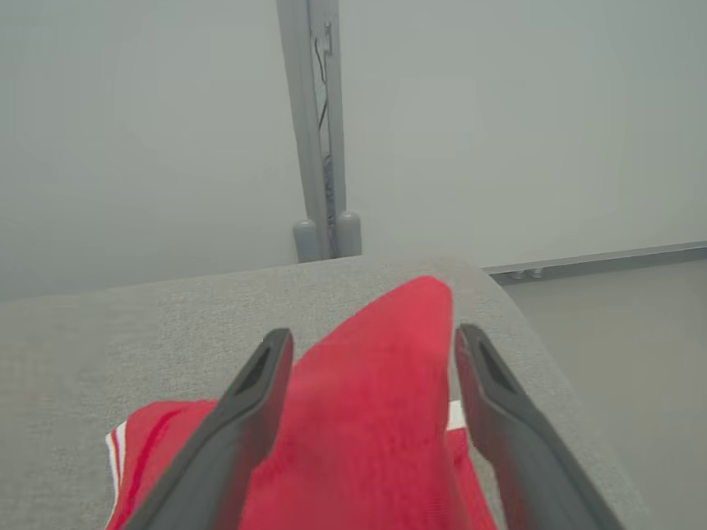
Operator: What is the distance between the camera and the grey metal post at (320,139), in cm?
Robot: About 56.8 centimeters
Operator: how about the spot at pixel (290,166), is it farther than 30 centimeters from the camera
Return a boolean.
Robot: True
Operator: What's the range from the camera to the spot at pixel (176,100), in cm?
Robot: About 50.1 centimeters
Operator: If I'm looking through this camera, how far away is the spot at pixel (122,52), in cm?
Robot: About 45.5 centimeters
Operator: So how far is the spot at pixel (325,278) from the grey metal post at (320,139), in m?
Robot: About 0.257 meters
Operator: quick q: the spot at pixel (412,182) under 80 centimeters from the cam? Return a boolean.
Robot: True
